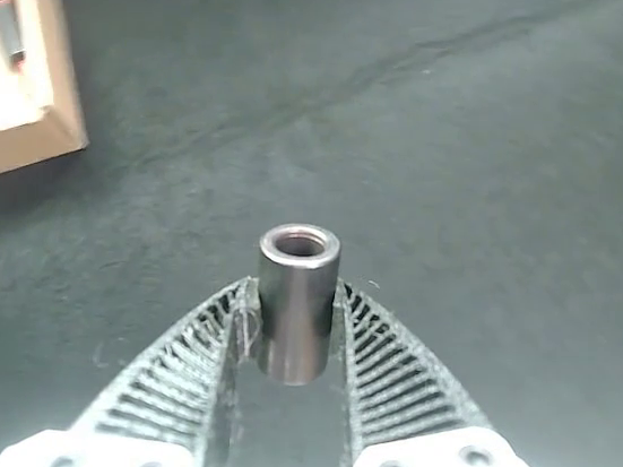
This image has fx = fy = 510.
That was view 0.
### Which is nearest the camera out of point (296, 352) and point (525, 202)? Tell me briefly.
Point (296, 352) is nearer.

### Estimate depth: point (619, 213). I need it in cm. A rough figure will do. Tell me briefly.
Around 26 cm.

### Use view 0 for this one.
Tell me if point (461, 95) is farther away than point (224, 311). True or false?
True

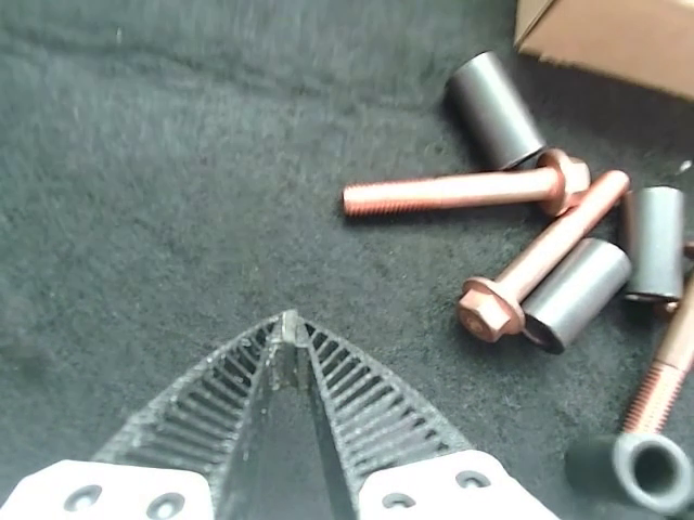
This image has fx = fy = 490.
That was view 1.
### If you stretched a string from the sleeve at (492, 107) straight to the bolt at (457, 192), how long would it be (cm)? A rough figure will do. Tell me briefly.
It's about 3 cm.

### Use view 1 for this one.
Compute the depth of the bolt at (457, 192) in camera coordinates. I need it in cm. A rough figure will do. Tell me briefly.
Looks like 15 cm.

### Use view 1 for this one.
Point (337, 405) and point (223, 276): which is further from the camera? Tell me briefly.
Probably point (223, 276).

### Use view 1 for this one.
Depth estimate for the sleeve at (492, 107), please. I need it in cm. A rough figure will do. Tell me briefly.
Maybe 15 cm.

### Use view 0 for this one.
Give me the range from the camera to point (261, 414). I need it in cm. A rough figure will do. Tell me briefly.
The depth is 24 cm.

